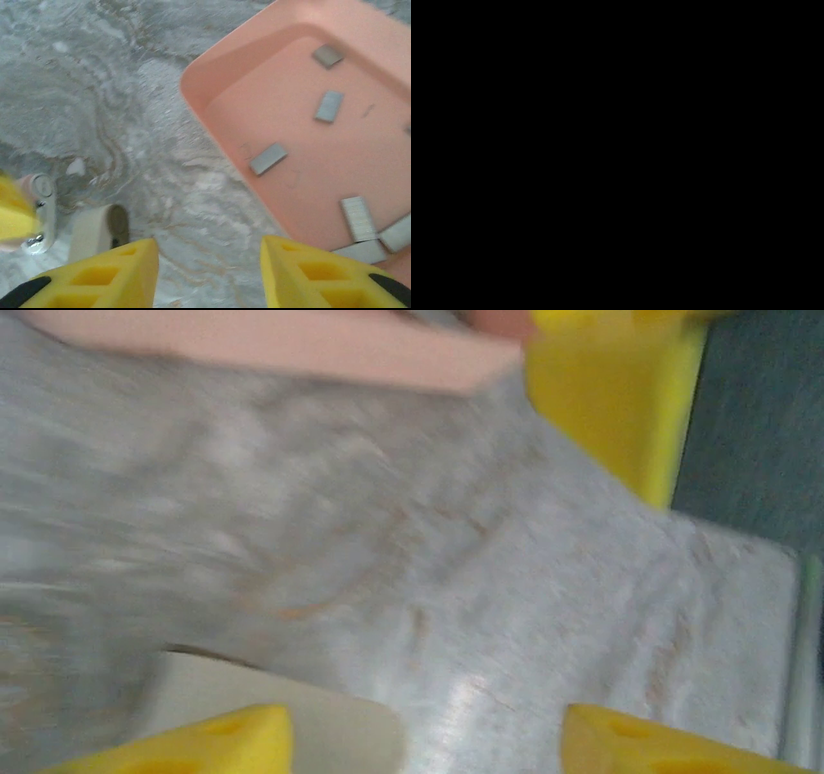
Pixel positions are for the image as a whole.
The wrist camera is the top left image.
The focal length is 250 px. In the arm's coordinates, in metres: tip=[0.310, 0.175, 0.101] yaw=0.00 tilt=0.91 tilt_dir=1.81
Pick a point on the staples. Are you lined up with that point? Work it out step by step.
Staples: pixel (268, 158)
Going straight down, the gripper lands at: (246, 257)
Gap right in the image ≈ 0.023 m
Gap up in the image ≈ 0.064 m
Image right, in the arm's axes = (cos(yaw), sin(yaw)) = (cos(0.00), sin(0.00)) = (1.000, 0.000)
Image up, in the arm's axes = (-sin(yaw), cos(yaw)) = (0.000, 1.000)
Move = gap right · image right + gap up · image up = 0.023 · (1.000, 0.000) + 0.064 · (0.000, 1.000) = (0.023, 0.064) m
Target = tip + move = (0.310, 0.175) + (0.023, 0.064) = (0.333, 0.239) m
Distance to move = √(0.023² + 0.064²) = 0.068 m
Lined up (within 0.02 m)? 0.068 ≥ 0.02, so no
